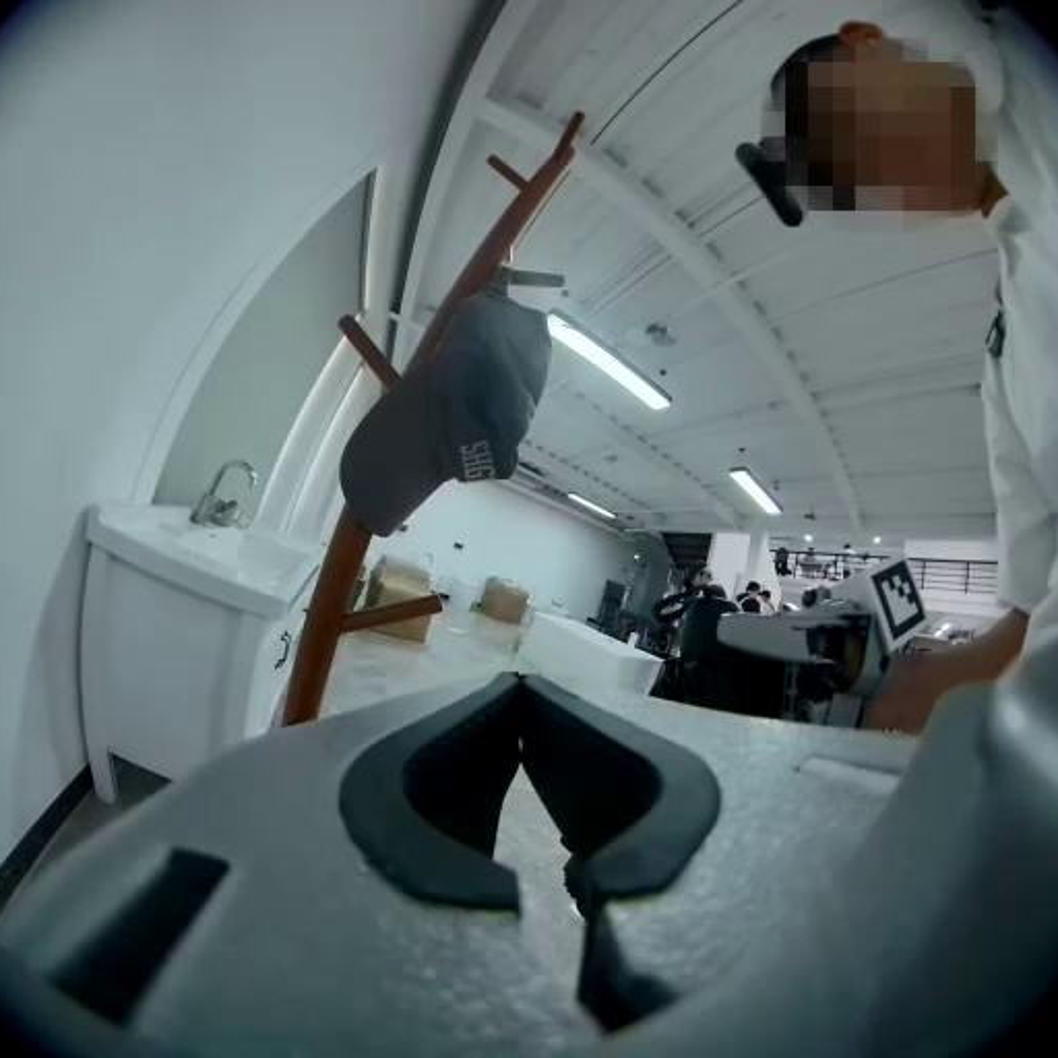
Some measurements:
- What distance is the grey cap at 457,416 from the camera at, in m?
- Approximately 0.230 metres
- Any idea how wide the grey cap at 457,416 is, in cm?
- Approximately 11.4 centimetres
